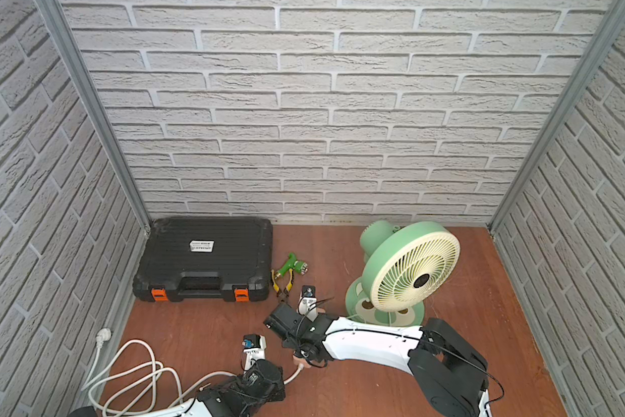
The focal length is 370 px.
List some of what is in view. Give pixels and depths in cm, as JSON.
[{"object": "green spray nozzle", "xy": [292, 262], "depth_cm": 109.4}, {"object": "black plastic tool case", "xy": [187, 258], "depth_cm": 106.2}]
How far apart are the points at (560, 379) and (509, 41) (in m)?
0.841
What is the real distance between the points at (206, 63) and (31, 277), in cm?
60.9
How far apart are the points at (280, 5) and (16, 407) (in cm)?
96.8
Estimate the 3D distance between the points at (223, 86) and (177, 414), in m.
0.756
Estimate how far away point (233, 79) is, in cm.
89.9
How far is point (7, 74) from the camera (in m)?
0.666
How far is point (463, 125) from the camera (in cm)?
99.5
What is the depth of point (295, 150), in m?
1.051
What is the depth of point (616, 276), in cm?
78.4
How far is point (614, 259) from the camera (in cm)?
78.4
